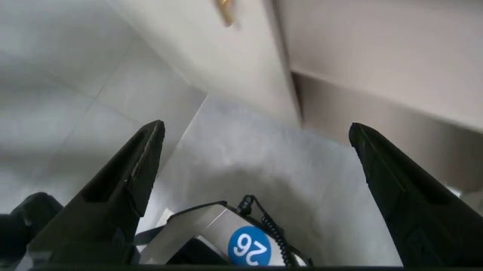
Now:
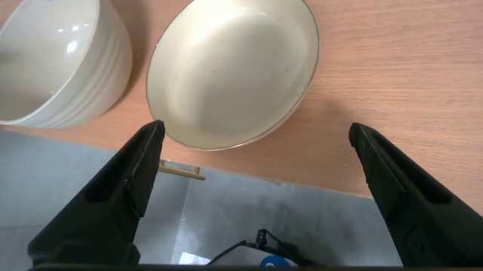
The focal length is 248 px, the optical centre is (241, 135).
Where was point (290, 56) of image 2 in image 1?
out of view
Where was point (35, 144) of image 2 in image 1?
out of view
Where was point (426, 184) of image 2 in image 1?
on the gripper
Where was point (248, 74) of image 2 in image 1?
out of view
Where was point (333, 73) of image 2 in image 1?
out of view
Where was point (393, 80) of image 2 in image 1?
out of view
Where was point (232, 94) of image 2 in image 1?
out of view
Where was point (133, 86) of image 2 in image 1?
out of view
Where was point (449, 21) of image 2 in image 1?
out of view
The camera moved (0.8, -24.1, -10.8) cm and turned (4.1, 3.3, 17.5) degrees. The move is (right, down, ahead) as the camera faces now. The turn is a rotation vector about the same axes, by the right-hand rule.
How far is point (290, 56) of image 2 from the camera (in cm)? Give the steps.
Match in image 1: out of view, so can't triangulate
Depth ≈ 21.1 cm
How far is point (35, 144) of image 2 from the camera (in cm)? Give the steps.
Match in image 1: out of view, so can't triangulate
Depth ≈ 51.9 cm
